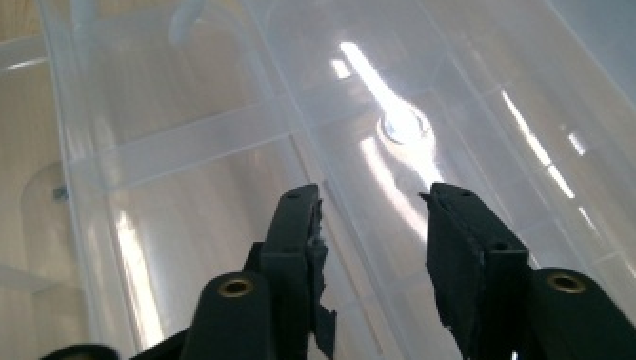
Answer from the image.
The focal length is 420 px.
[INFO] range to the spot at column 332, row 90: 34.8 cm
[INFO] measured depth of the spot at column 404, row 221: 29.8 cm
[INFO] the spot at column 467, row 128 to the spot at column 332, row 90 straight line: 11.6 cm
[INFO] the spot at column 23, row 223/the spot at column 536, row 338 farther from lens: the spot at column 23, row 223
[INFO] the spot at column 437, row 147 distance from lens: 32.5 cm
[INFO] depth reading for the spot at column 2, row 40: 36.9 cm
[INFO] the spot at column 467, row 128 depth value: 33.3 cm
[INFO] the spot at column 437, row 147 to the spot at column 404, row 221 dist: 7.0 cm
